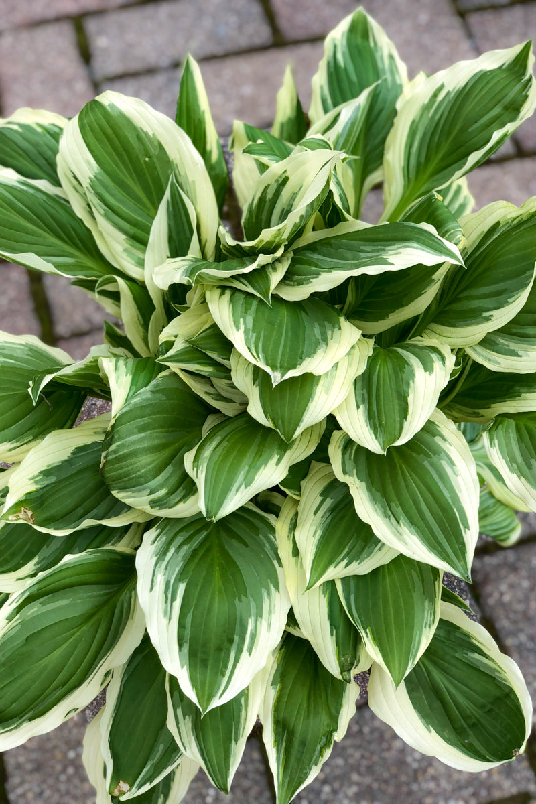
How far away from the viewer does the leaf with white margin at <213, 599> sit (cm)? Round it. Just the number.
91
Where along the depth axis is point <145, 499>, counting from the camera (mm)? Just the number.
903
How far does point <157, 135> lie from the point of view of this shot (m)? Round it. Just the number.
0.95
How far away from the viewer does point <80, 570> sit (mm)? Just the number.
930
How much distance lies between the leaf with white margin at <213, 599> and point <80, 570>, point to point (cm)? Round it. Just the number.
11
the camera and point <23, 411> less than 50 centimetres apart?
nope
